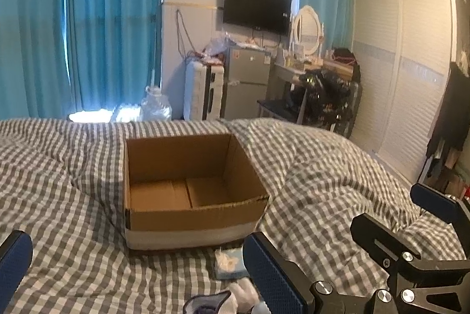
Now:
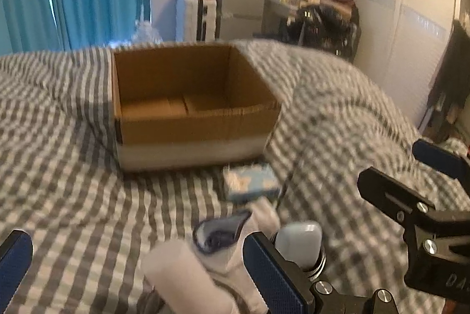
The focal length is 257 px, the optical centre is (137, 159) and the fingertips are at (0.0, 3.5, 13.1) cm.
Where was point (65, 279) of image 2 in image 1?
out of view
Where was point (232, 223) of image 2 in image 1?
[215, 300]
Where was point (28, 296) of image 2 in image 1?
out of view
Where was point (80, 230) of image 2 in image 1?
[93, 300]
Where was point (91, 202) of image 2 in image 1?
[102, 276]
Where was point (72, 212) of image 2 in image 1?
[86, 284]
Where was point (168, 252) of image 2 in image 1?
out of view
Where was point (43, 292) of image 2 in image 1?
out of view
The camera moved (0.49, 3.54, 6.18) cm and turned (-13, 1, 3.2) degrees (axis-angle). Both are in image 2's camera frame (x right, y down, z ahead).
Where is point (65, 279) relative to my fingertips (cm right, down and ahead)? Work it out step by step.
Match in image 1: out of view, so can't triangulate
Estimated depth ≈ 17.7 cm
Right of the camera ≈ -5.5 cm
Down from the camera ≈ 9.2 cm
Offset = (right, down, depth) - fingertips = (-5.5, 9.2, 17.7) - (0.0, 3.5, 13.1) = (-5.5, 5.7, 4.6) cm
Would closing now pinch that exact spot? no
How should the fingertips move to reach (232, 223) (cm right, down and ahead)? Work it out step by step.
Match in image 1: (215, 300)
Lens distortion: too large to triangulate
Estimated depth ≈ 19.6 cm
Right of the camera ≈ 7.9 cm
Down from the camera ≈ 5.3 cm
Offset = (right, down, depth) - fingertips = (7.9, 5.3, 19.6) - (0.0, 3.5, 13.1) = (7.9, 1.8, 6.5) cm
Would closing now pinch that exact spot? no
